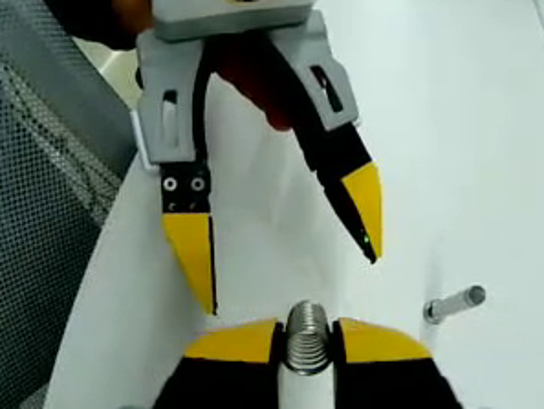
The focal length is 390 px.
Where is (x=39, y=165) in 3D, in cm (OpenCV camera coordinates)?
(-15.8, -1.9, 22.7)

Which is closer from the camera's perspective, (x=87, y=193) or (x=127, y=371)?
(x=127, y=371)

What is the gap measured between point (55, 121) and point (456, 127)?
0.309 meters

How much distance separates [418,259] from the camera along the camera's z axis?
0.247 metres

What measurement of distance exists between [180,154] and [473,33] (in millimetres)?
347

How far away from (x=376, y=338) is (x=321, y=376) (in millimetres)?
139

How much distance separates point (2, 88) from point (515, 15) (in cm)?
52.3

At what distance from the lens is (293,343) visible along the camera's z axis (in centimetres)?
11.3

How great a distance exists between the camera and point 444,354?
0.720 feet

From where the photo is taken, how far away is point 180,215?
164mm

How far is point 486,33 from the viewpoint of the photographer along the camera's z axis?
0.342 metres

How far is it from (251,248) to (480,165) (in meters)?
0.189

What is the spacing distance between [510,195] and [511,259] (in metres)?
0.054

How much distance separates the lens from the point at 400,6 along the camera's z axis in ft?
1.161

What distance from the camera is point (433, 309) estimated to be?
0.735ft

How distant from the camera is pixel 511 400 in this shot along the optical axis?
0.202 meters

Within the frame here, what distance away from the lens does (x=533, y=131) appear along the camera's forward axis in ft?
0.950

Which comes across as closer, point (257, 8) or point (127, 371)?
point (257, 8)

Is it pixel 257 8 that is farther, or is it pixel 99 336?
pixel 99 336

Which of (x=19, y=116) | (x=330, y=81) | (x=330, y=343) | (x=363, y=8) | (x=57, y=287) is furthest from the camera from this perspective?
(x=363, y=8)

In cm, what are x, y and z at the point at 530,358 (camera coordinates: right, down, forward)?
(17.5, 11.8, 21.3)

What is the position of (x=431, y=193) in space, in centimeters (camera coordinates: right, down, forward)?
(11.6, -0.6, 26.6)

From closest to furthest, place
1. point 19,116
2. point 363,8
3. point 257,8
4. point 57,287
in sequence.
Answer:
point 257,8
point 19,116
point 57,287
point 363,8
